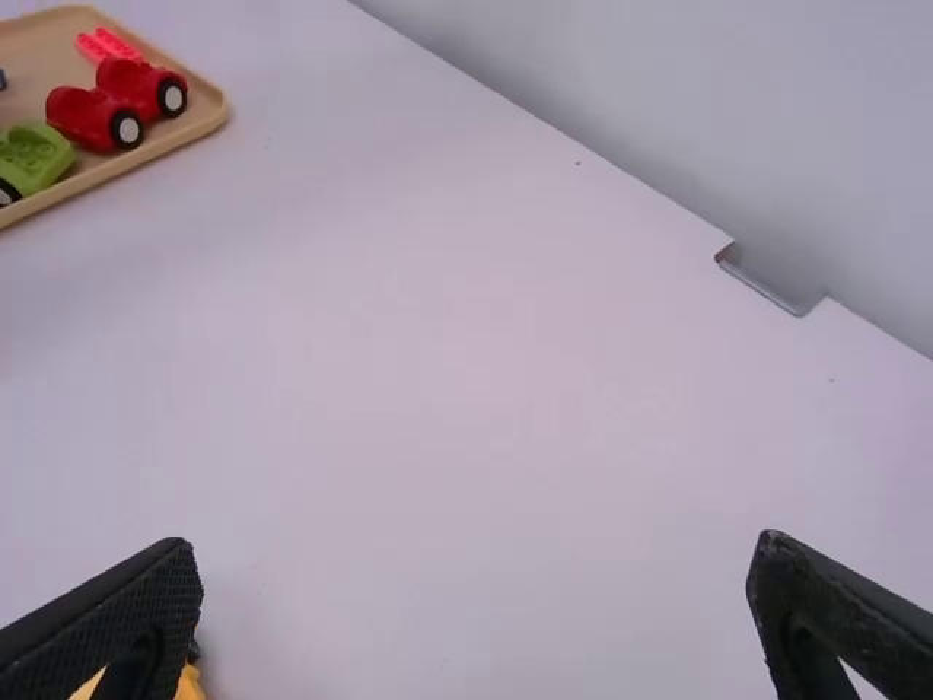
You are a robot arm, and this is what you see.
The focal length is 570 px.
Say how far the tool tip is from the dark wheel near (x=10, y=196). 423 millimeters.
